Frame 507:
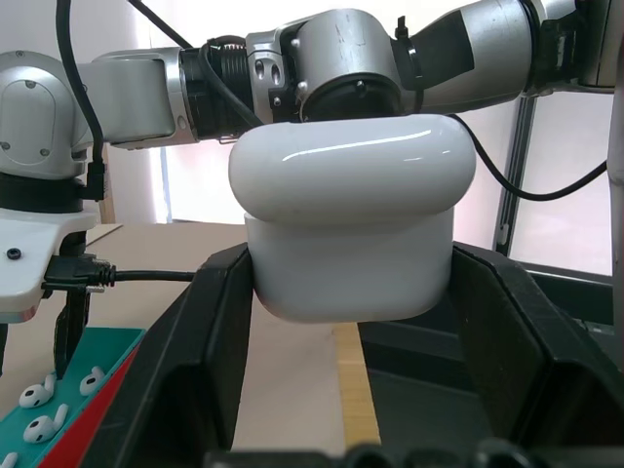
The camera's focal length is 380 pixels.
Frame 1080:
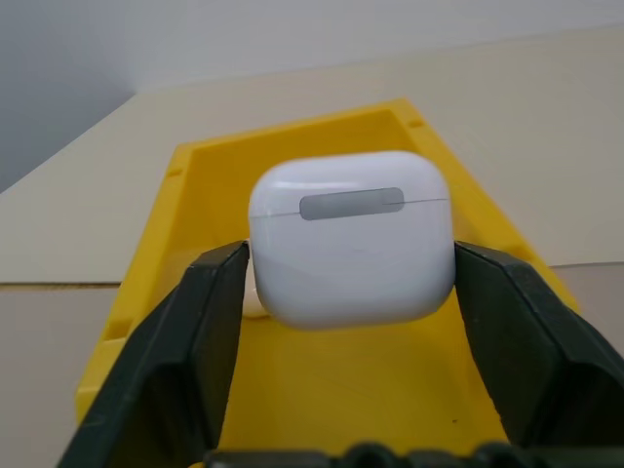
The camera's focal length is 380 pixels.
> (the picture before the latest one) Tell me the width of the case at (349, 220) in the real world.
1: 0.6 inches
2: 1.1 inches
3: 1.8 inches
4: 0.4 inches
3
